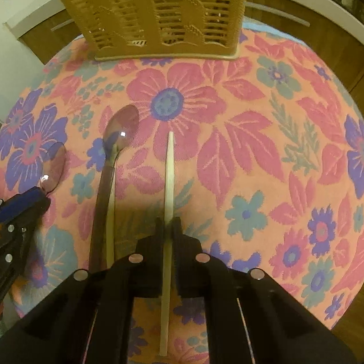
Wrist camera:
Looking through the camera, the pale chopstick near (170, 179) is about 13 cm away.
Between the pale chopstick near (170, 179) and the spot at (185, 312), the distance is 11 cm.
The spot at (244, 90) sits 15 cm from the camera.
The spot at (127, 156) has a depth from the camera of 14 cm.
The vector from the spot at (244, 90) to the floral-clothed worktop near (255, 139) has a length of 5 cm.
Along the camera's viewing axis, the dark-handled spoon near (112, 156) is 14 cm out.
The depth of the spot at (274, 82) is 15 cm.
Relative to the camera, the spot at (185, 312) sits at a depth of 11 cm.
